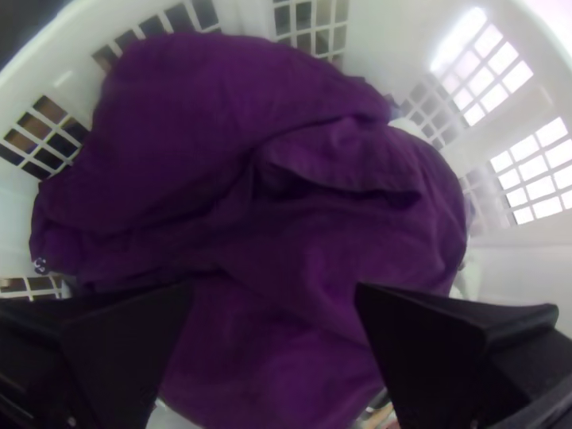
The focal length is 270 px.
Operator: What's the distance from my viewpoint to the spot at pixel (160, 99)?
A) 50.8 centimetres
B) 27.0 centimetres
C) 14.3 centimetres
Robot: C
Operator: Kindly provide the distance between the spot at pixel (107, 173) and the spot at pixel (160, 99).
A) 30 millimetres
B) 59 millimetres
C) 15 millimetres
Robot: B
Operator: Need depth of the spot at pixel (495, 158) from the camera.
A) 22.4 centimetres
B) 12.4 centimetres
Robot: A
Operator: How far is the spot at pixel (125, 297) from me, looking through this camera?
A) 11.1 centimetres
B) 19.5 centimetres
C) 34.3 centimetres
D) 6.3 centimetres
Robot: D
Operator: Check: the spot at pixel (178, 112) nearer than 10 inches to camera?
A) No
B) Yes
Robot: B
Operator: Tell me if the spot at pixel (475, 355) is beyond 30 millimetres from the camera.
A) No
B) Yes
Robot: B
